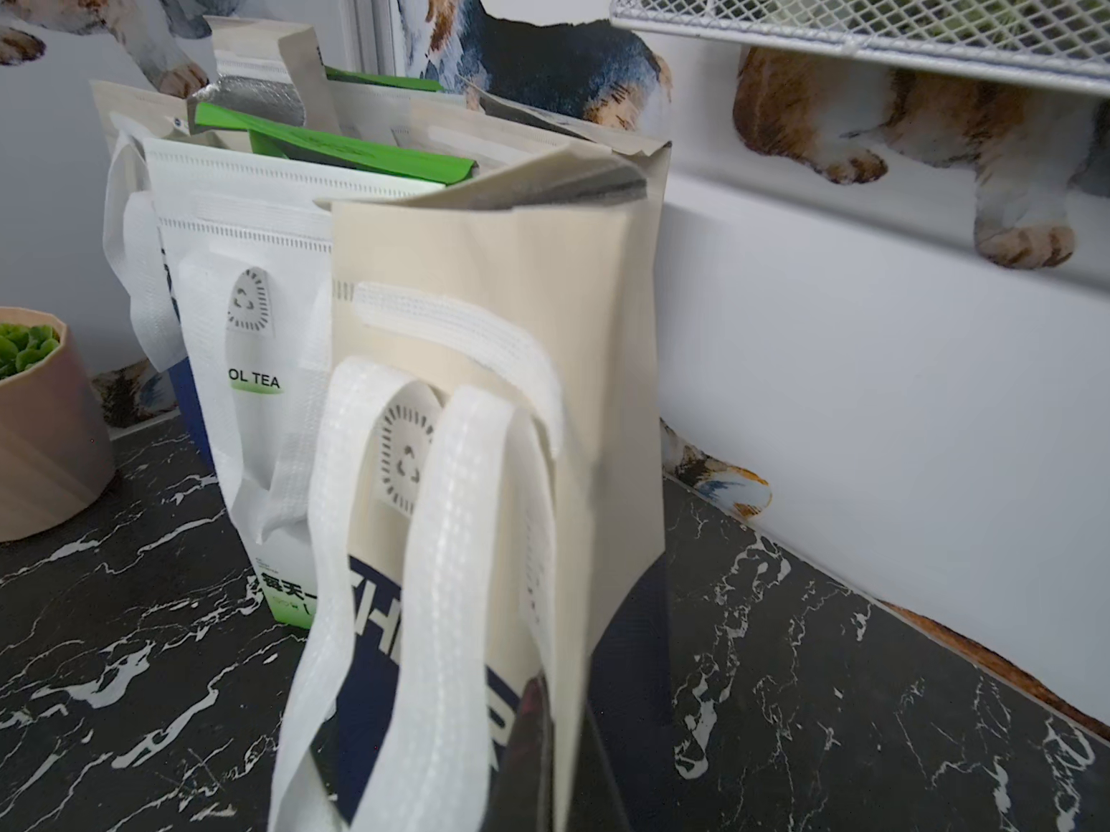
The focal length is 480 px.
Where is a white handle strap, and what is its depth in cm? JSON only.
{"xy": [133, 249], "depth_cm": 26.2}
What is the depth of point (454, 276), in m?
0.11
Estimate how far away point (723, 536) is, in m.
0.43
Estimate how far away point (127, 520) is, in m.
0.37
